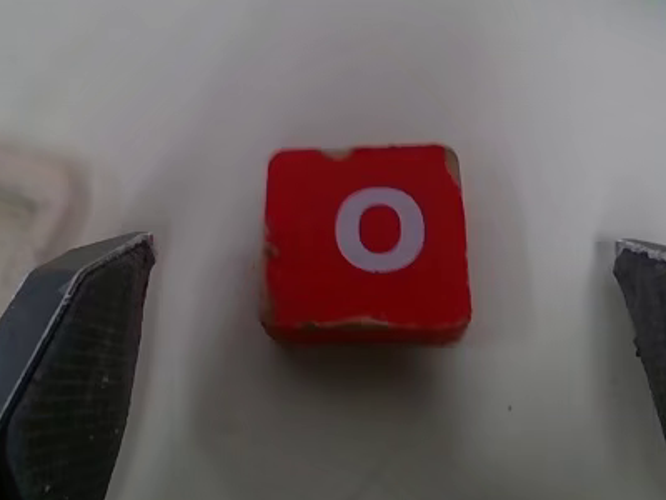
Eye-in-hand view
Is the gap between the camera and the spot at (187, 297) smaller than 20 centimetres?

yes

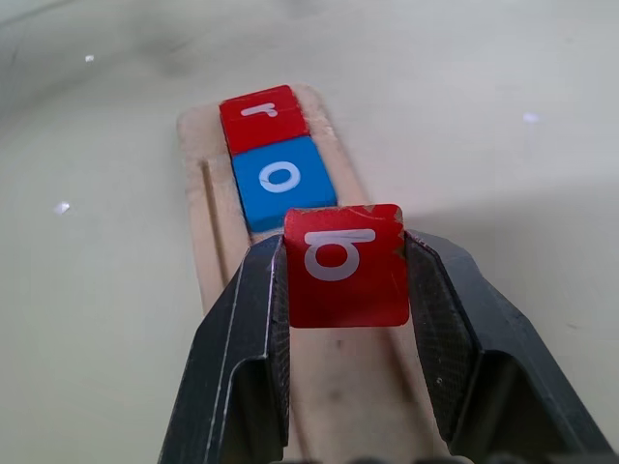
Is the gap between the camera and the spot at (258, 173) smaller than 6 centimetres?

no

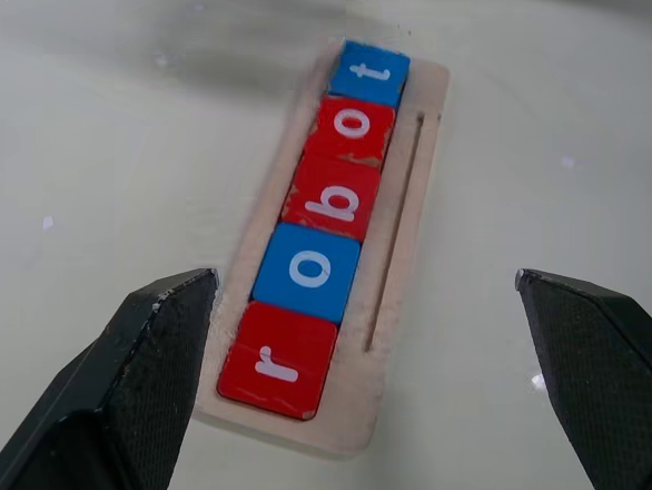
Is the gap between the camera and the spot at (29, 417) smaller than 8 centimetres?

yes

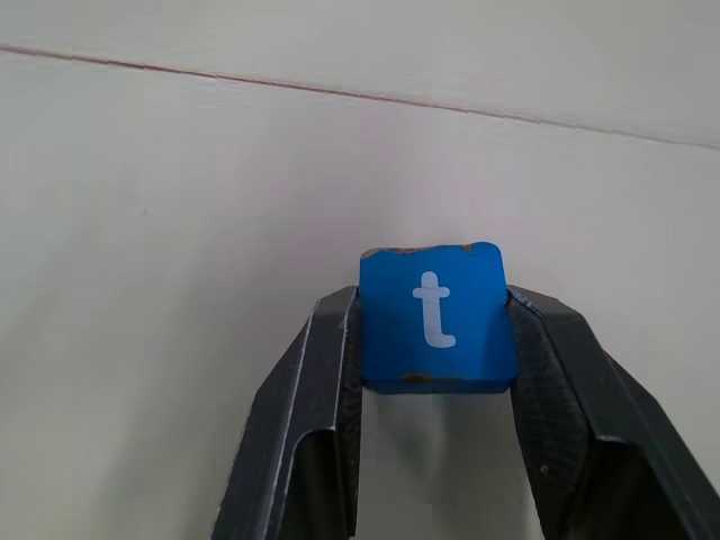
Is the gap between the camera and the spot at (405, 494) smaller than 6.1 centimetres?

no

